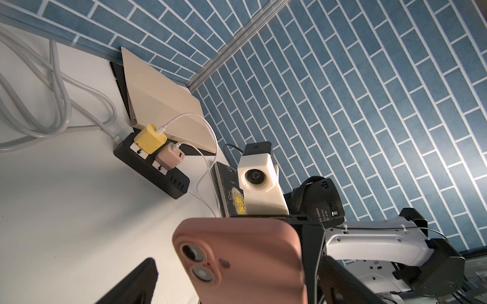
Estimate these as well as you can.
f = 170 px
left/right + up/down from the gripper axis to the phone at (239, 255)
(Unit: m) Just the number. Positive means right and down.
[0.001, -0.007]

Is the power strip at (171, 181) less than 0.6 metres away from the gripper tips or not?
Yes.

